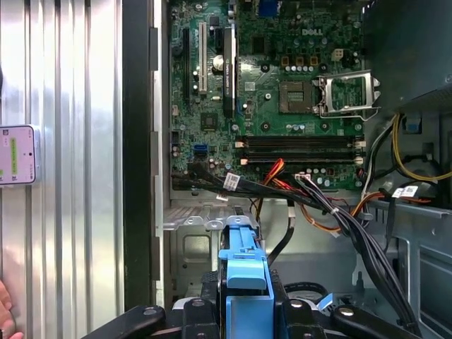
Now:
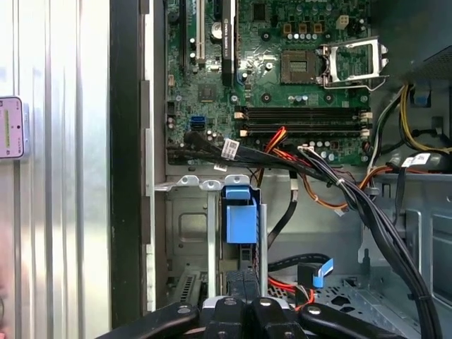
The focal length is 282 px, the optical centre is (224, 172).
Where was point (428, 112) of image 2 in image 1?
[419, 138]
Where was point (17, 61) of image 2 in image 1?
[29, 91]
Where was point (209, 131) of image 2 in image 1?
[211, 159]
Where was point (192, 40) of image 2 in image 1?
[195, 73]
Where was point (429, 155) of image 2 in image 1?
[416, 187]
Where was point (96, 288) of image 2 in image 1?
[104, 306]
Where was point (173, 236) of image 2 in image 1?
[177, 258]
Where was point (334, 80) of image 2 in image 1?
[329, 110]
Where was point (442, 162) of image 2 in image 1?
[431, 189]
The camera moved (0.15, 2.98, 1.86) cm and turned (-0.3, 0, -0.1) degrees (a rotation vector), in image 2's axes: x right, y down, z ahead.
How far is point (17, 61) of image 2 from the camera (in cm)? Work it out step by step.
Same point in image 1: (29, 91)
Lens distortion: small
Without the rotation = (29, 91) rotated by (0.3, 0, 0.1) degrees = (29, 89)
Disparity in y = 89 - 61 = 28 px
Pixels from centre = 89 - 172 = -83 px
Depth = (focal length · move down - pixels from centre · move ahead) / disparity = (282 · 2.98 - (-83) · 1.86) / 28 = (840.36 - (-154.38)) / 28 = 994.74 / 28 = 35.5 cm
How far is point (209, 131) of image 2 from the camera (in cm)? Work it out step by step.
Same point in image 1: (211, 159)
Lens distortion: small
Without the rotation = (211, 159) rotated by (0.3, 0, 0.1) degrees = (211, 157)
Disparity in y = 157 - 131 = 26 px
Pixels from centre = 157 - 172 = -15 px
Depth = (focal length · move down - pixels from centre · move ahead) / disparity = (282 · 2.98 - (-15) · 1.86) / 26 = (840.36 - (-27.9)) / 26 = 868.26 / 26 = 33.4 cm
